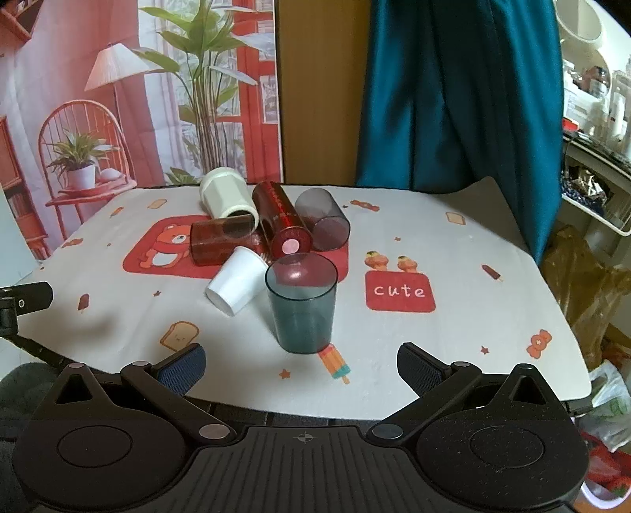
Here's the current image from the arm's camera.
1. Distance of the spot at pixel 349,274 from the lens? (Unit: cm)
40.9cm
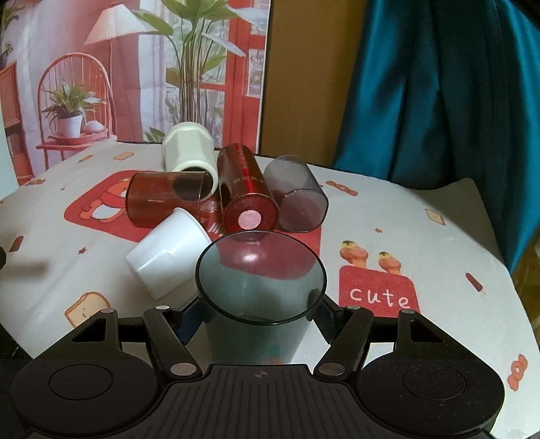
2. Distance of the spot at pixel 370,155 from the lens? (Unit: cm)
46.8cm
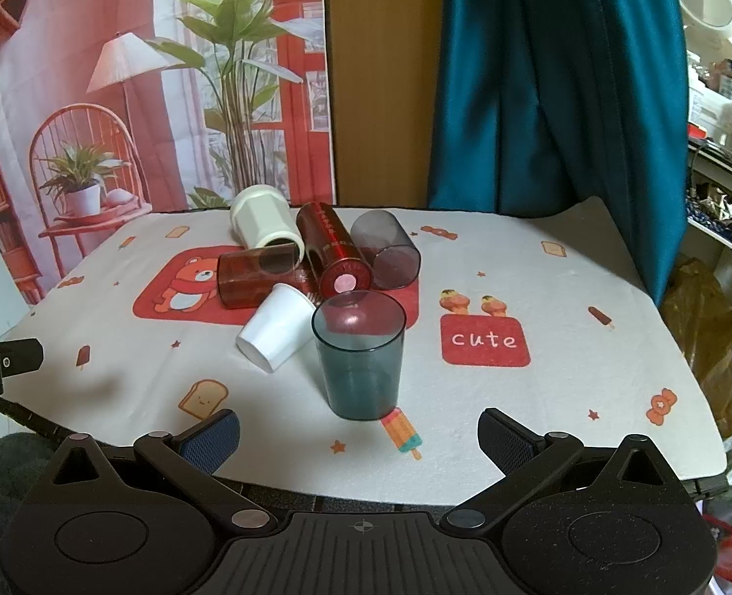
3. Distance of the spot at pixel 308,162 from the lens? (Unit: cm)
81.4cm
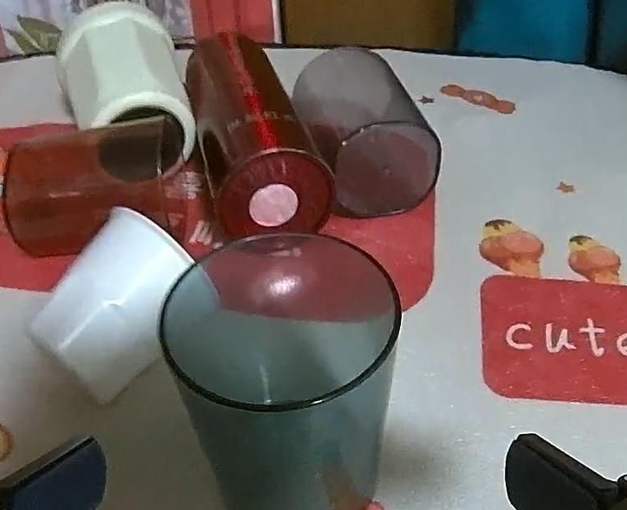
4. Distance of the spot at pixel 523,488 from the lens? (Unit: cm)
11.6cm
